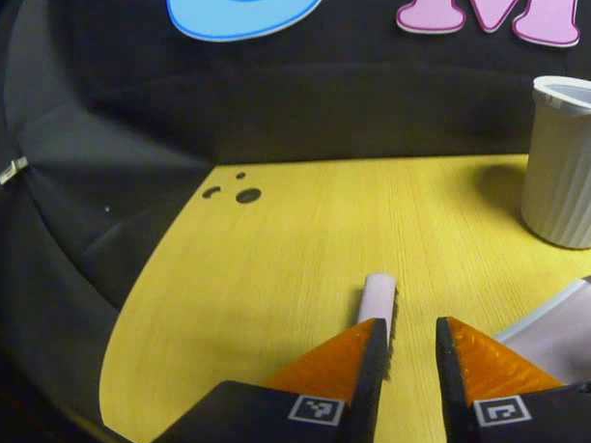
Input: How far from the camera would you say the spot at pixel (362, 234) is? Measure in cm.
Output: About 47.5 centimeters.
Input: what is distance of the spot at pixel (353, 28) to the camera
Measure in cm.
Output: About 38.1 centimeters.
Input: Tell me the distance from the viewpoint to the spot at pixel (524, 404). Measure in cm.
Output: About 5.7 centimeters.
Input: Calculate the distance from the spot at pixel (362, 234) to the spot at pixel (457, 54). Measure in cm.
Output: About 36.9 centimeters.
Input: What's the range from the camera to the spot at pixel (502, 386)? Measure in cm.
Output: About 7.5 centimeters.
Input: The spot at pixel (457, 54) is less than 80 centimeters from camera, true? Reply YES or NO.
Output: YES.
